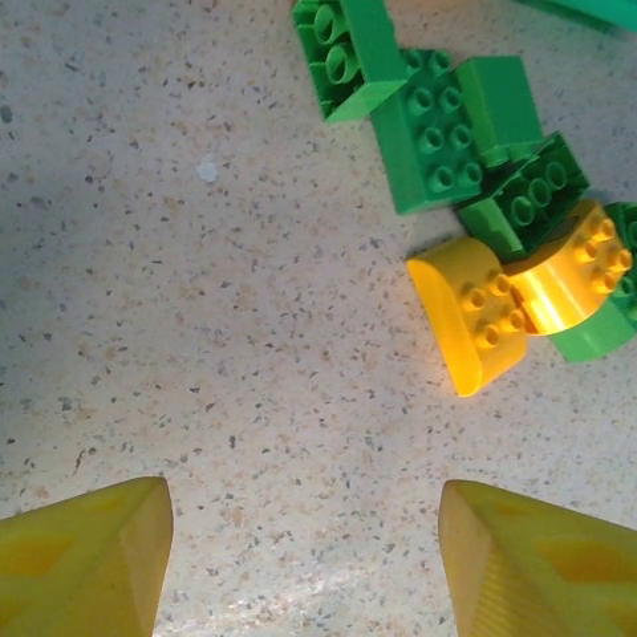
Input: By how much should the gripper move forward to bring its tips level with the yellow brick seen at (x=477, y=312), in millimeters? Answer in a sentence.
Output: I'd say 119 millimetres.
Input: Is the yellow brick seen at (x=477, y=312) left or right of the robot hand? Tell me briefly.
Output: Going by the photo, right.
